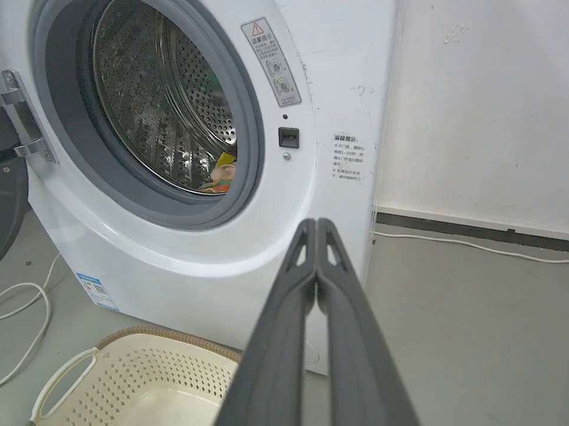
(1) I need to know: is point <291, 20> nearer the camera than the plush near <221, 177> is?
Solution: yes
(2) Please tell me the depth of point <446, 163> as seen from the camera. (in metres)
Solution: The depth is 0.753 metres.
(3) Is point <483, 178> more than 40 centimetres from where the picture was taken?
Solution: yes
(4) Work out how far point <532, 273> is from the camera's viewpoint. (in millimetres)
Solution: It's about 705 millimetres away.
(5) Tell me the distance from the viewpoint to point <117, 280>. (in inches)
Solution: Depth: 23.8 inches.
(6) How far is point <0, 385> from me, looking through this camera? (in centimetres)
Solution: Approximately 61.3 centimetres.
